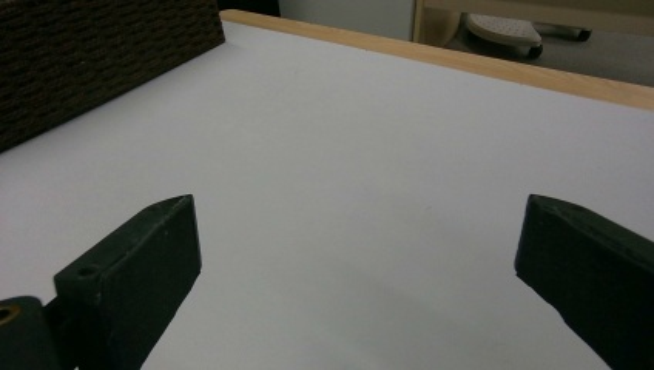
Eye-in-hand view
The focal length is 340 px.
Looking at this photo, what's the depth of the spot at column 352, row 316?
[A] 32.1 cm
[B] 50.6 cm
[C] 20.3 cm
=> [C]
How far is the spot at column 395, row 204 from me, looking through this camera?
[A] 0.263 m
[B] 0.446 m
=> [A]
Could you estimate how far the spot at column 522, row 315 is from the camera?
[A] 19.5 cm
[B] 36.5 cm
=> [A]
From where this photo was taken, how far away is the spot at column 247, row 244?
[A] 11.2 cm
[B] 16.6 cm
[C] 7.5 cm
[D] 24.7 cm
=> [D]
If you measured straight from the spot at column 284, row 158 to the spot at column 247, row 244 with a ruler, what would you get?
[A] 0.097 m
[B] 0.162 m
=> [A]
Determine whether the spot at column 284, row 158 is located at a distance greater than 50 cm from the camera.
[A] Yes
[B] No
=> [B]
